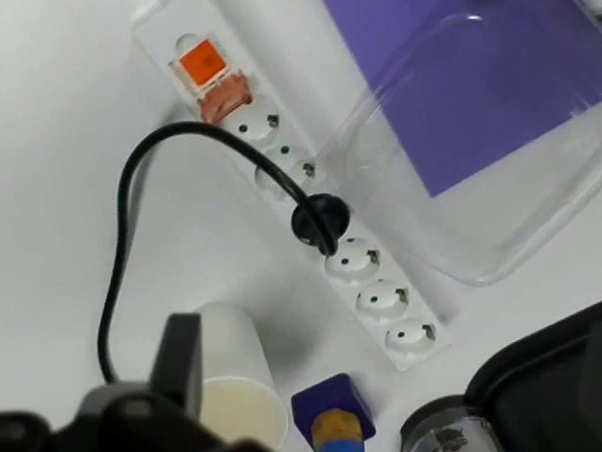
Is there a white power strip in view? yes
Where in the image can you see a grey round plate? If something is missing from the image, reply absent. absent
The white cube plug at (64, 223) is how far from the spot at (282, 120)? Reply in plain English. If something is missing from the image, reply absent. absent
Which is further off, the spot at (392, 448) or the spot at (61, 355)? Reply in plain English. The spot at (392, 448) is deeper.
